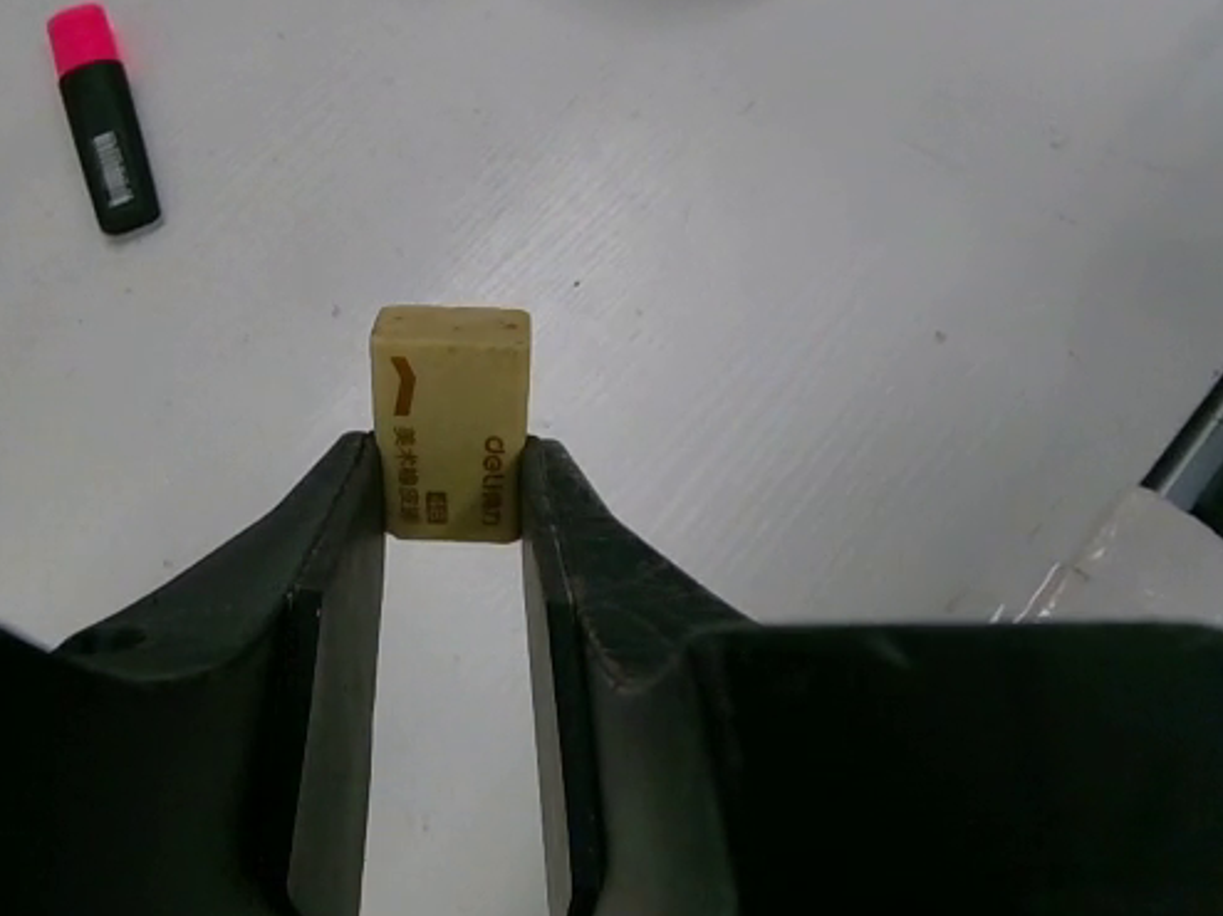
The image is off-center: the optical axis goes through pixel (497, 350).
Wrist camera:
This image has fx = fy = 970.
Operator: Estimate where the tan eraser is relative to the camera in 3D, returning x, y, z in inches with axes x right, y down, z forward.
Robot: (-0.3, 0.1, 5.1)
